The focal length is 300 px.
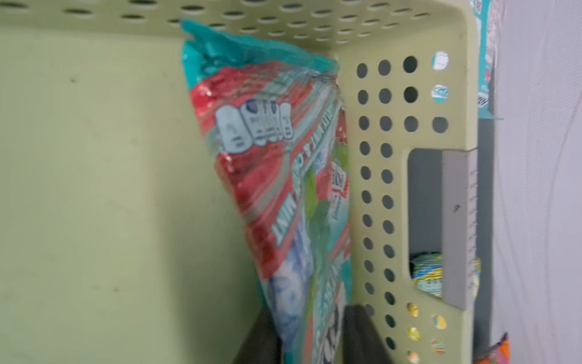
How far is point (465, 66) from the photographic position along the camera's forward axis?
0.430 ft

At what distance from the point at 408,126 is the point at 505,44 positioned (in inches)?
12.76

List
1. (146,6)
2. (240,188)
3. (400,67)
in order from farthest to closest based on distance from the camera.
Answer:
(400,67), (146,6), (240,188)

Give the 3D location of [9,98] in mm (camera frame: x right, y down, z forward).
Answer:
(-95, -27, 105)

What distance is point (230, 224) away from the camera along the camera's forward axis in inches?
6.47

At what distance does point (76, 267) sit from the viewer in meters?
0.126

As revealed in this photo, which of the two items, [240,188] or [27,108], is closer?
[240,188]

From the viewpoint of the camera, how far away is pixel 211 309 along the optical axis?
16.5 cm

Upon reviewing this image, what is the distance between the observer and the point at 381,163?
17.1 centimetres

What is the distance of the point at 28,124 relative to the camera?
0.109 m

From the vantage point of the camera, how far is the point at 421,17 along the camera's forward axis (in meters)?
0.126

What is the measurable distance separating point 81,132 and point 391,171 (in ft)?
0.479

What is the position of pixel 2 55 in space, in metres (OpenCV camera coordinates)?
(-0.095, -0.039, 0.102)

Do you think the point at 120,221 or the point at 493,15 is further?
the point at 493,15

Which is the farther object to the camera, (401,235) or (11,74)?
(401,235)

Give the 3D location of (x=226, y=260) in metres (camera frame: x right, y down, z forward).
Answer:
(-0.033, 0.038, 0.166)

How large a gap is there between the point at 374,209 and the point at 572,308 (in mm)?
385

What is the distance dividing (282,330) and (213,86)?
0.057m

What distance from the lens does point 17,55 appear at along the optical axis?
0.104 m

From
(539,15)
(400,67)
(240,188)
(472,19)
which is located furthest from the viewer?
(539,15)

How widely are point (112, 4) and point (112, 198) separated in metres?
0.071

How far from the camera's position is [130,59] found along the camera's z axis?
123 mm
